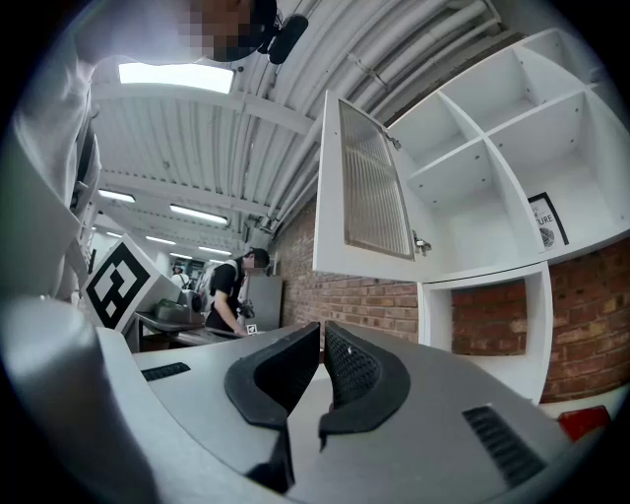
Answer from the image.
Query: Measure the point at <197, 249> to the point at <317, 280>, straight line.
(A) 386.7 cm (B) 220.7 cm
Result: (A)
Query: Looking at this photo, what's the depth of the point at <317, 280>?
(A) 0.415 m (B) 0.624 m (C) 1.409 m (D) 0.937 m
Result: (C)
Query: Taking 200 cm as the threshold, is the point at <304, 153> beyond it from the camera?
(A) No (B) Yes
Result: (A)
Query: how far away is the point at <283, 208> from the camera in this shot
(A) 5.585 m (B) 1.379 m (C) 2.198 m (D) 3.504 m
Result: (C)
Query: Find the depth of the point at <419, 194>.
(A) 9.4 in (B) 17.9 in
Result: (B)
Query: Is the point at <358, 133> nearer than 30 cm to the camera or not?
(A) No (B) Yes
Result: (A)
